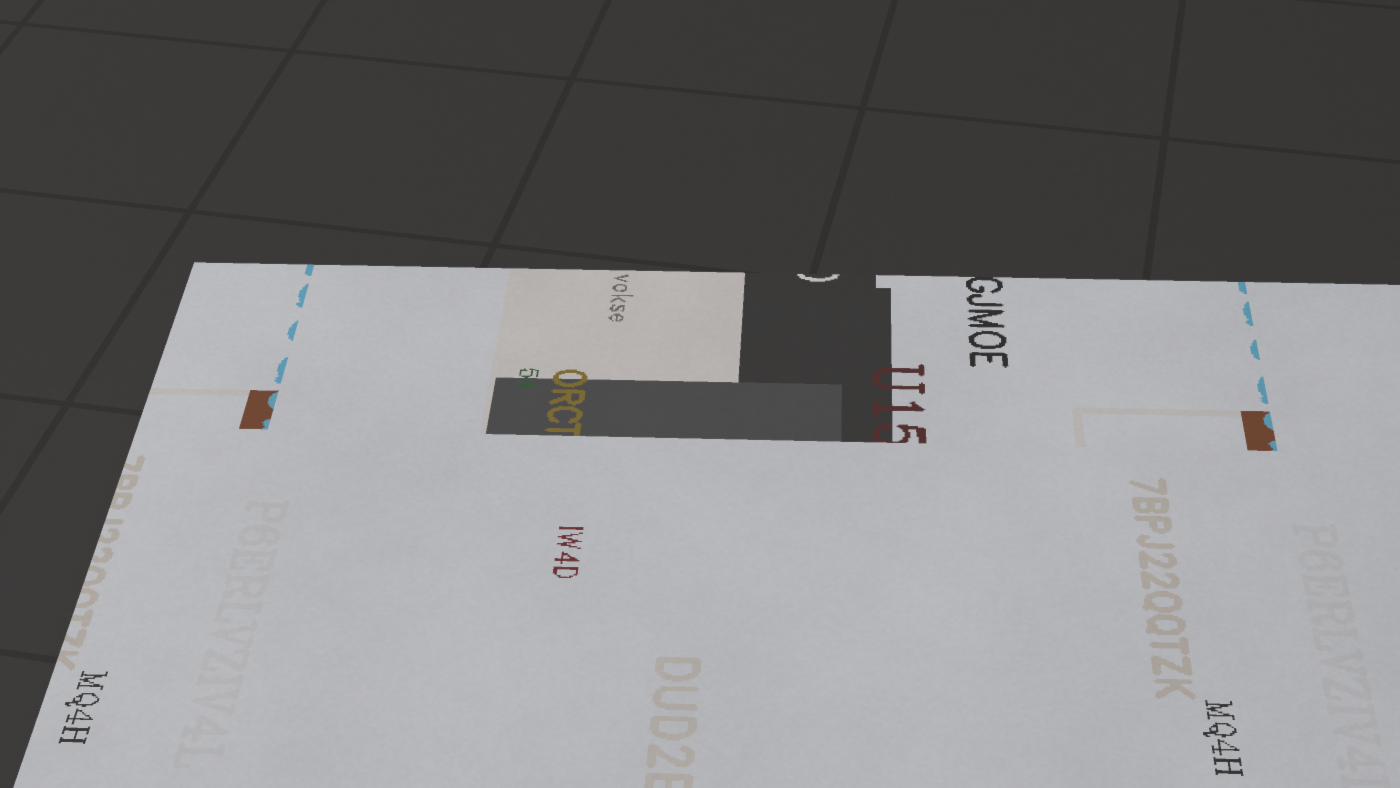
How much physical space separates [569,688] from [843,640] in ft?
0.12

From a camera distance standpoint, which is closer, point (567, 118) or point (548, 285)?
point (548, 285)

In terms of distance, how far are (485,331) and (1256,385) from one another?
112mm

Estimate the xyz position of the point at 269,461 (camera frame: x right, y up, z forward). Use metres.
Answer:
(-0.060, -0.009, 0.364)

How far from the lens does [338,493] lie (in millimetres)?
359

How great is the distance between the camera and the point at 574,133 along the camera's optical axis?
1.488ft

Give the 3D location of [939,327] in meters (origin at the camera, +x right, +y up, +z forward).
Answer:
(0.035, 0.010, 0.387)

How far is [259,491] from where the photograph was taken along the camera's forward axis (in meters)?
0.36

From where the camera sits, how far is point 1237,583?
342mm

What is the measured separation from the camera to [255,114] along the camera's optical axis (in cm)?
46.0

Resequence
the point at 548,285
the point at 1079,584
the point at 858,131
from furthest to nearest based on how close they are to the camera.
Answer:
the point at 858,131 > the point at 548,285 > the point at 1079,584

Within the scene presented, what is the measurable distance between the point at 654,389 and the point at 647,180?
0.245 ft

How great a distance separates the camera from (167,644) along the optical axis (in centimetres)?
33.6

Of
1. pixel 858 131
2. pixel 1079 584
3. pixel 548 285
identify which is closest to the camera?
pixel 1079 584

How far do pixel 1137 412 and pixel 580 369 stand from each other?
3.14 inches

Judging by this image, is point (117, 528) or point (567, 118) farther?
point (567, 118)

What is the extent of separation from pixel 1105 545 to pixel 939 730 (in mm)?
42

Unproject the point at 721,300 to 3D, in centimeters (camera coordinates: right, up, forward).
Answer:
(0.3, 1.4, 39.2)

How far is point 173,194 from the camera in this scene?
1.445ft

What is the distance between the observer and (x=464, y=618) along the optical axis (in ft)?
1.11

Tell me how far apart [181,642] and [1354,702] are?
0.484ft

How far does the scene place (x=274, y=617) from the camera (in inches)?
13.37

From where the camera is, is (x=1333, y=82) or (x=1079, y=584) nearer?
(x=1079, y=584)
